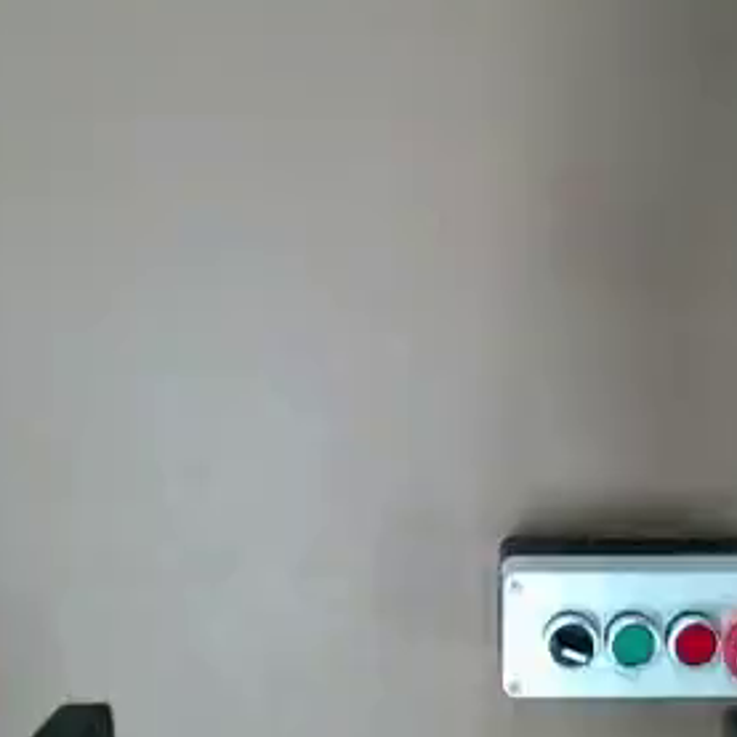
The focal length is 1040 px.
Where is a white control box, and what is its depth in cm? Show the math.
Location: (597, 626)
Opposite edges: (658, 552), (658, 698)
Apparent size = 698 - 552 = 146 px
Physical size ≈ 7.9 cm
Distance from the camera = focal length * physical size / apparent size = 1040 * 7.9 / 146 = 56.3 cm
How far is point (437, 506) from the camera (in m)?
0.62
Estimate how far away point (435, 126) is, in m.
0.58
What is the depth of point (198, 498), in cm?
61.6
